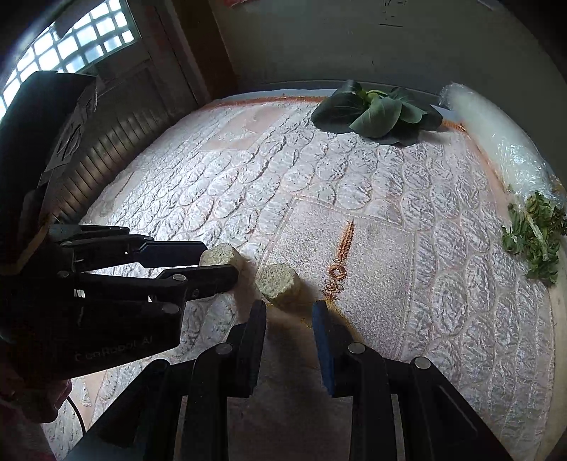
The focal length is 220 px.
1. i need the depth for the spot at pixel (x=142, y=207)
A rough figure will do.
24 cm.
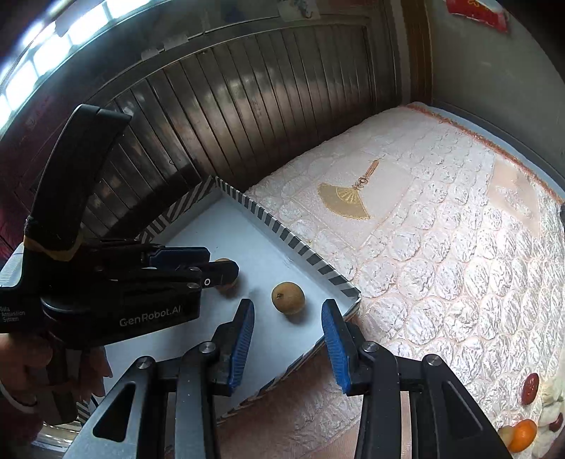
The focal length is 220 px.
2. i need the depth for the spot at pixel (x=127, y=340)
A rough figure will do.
19 cm.
